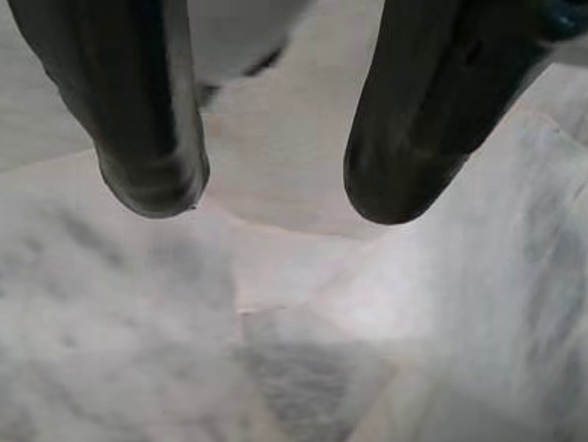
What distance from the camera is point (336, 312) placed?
25.63 inches

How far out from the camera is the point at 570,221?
72.0 cm

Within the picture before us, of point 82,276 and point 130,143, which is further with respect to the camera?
point 82,276

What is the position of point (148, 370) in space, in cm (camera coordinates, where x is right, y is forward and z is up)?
(-14.8, 60.3, -15.2)

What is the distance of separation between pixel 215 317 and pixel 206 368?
0.054m

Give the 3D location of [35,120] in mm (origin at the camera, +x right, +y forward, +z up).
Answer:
(-245, 562, 95)

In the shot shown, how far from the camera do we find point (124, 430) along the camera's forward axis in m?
0.599

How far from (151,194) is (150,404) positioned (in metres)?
0.569

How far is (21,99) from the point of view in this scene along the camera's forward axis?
1.826 feet

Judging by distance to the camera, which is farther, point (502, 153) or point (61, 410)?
point (502, 153)

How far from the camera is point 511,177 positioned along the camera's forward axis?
69.4cm

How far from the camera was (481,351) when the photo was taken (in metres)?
0.703

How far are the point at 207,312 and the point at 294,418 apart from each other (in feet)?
0.497

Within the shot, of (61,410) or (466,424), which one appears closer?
(61,410)

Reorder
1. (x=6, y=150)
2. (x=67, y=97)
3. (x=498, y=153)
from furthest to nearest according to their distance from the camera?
1. (x=498, y=153)
2. (x=6, y=150)
3. (x=67, y=97)

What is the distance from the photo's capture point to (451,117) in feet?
0.226

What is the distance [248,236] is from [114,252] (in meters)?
0.136

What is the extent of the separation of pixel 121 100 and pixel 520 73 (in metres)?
0.042

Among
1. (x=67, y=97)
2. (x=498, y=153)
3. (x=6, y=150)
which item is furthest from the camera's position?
(x=498, y=153)

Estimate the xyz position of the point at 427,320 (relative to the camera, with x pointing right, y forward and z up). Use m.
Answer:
(0.149, 0.680, -0.112)

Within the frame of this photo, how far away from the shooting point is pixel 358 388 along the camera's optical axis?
0.664 metres

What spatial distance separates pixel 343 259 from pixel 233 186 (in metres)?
0.143

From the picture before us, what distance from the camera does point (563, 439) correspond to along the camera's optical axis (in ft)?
2.478
